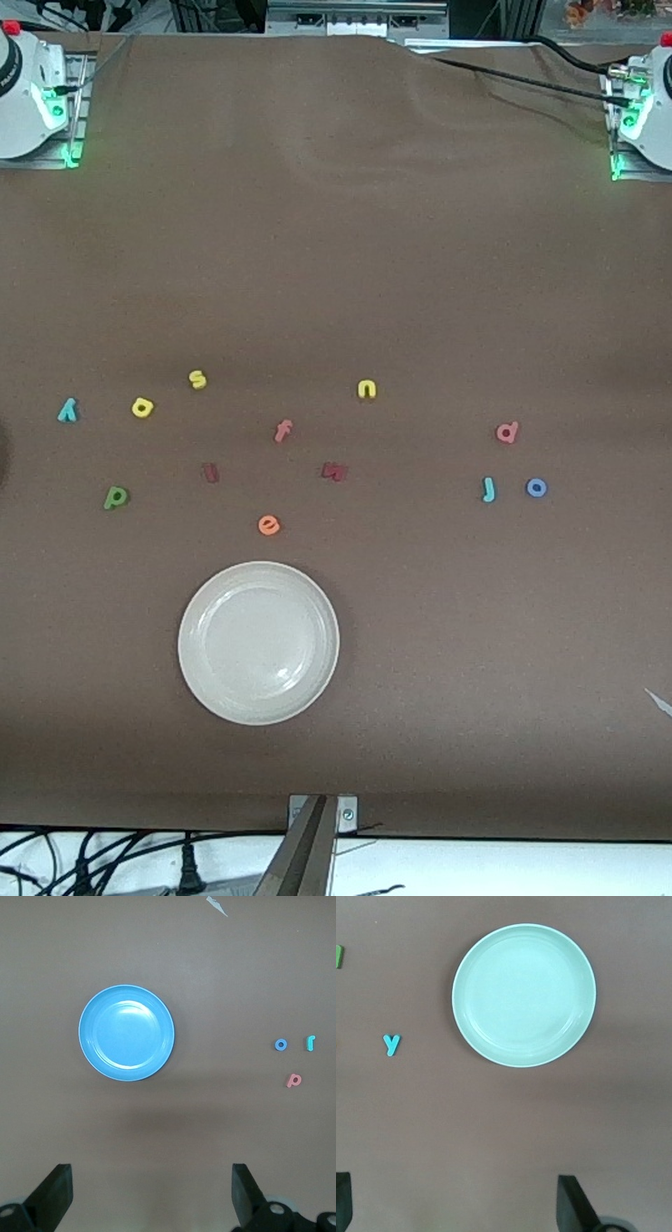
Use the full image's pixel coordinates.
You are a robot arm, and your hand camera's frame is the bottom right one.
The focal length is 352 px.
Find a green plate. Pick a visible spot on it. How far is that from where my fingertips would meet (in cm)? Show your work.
Where the fingertips would meet: at (457, 1182), depth ≈ 16.4 cm
Green plate: at (523, 994), depth ≈ 50.4 cm
Forward = object depth - fingertip depth = 50.4 - 16.4 = 34.0 cm
Right of the fingertips ≈ 7.3 cm
Down from the fingertips ≈ -14.6 cm
Total distance = √(forward² + right² + down²) = √(34.0² + 7.3² + (-14.6)²) = 37.7 cm
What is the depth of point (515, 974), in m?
0.494
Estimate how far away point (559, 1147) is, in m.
0.589
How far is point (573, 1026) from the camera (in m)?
0.509
